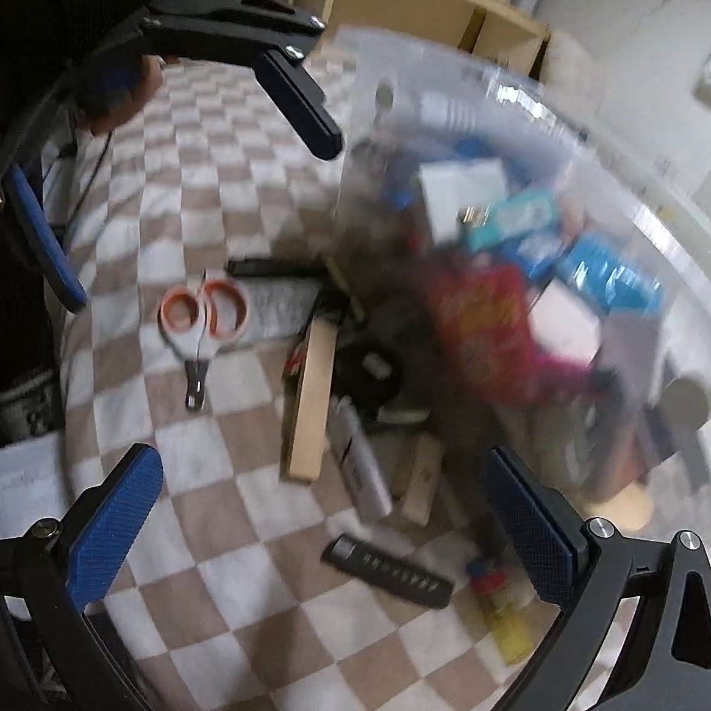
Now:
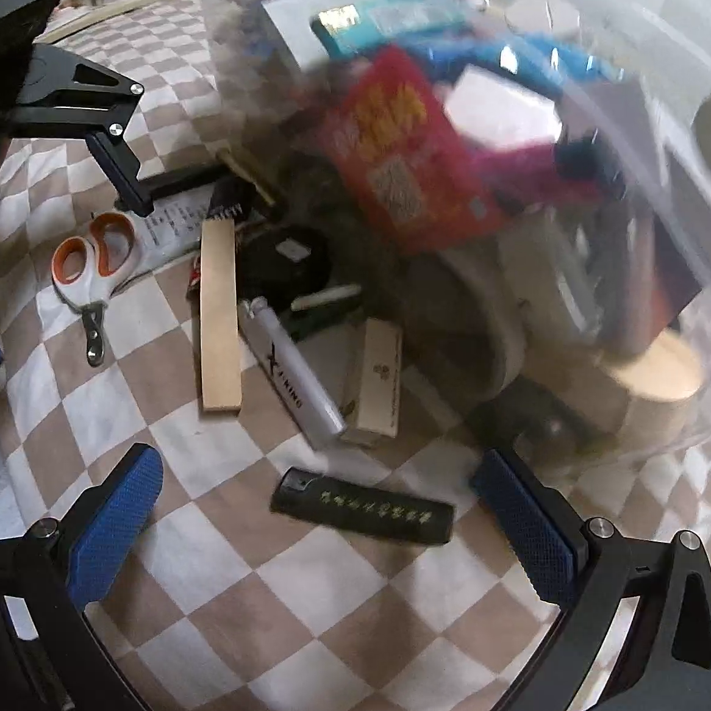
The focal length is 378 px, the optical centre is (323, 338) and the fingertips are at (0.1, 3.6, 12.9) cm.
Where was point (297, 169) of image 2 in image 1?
[390, 294]
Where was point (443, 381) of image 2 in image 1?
[464, 491]
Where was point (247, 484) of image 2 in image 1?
[308, 538]
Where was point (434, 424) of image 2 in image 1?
[450, 521]
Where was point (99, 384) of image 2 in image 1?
[196, 429]
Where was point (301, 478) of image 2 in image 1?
[350, 542]
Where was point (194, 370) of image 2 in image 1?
[281, 440]
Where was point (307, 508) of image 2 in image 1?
[349, 564]
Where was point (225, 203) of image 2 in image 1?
[327, 307]
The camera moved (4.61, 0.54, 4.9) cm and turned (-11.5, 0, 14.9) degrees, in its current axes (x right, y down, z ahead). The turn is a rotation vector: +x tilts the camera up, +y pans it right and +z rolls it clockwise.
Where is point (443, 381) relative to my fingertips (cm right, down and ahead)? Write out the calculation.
In image 1: (464, 491)
Lens distortion: too large to triangulate
Estimated depth ≈ 16.3 cm
Right of the camera ≈ 5.4 cm
Down from the camera ≈ 1.9 cm
Offset = (right, down, depth) - fingertips = (5.4, 1.9, 16.3) - (0.1, 3.6, 12.9) = (5.3, -1.7, 3.4) cm
Between the fingers? no
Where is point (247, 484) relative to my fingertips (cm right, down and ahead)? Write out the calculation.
In image 1: (308, 538)
Lens distortion: too large to triangulate
Estimated depth ≈ 14.7 cm
Right of the camera ≈ -3.2 cm
Down from the camera ≈ 6.1 cm
Offset = (right, down, depth) - fingertips = (-3.2, 6.1, 14.7) - (0.1, 3.6, 12.9) = (-3.3, 2.5, 1.8) cm
Between the fingers? no
